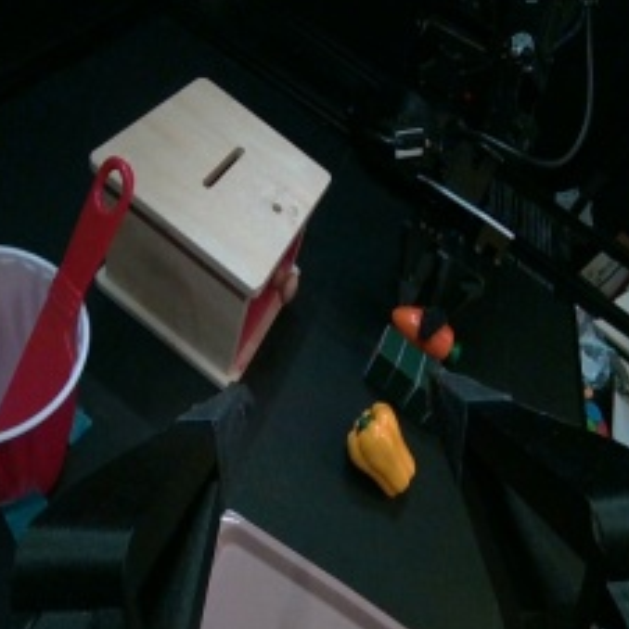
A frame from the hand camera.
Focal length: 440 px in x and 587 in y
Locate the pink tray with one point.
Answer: <307, 619>
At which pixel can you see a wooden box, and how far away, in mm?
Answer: <210, 207>, 339mm
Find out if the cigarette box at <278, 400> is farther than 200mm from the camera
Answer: No cigarette box in view, so I can't say.
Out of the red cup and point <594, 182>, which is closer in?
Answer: The red cup
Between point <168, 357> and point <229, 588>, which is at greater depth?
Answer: Point <168, 357>
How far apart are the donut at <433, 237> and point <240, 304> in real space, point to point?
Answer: I can't find the donut in this picture.
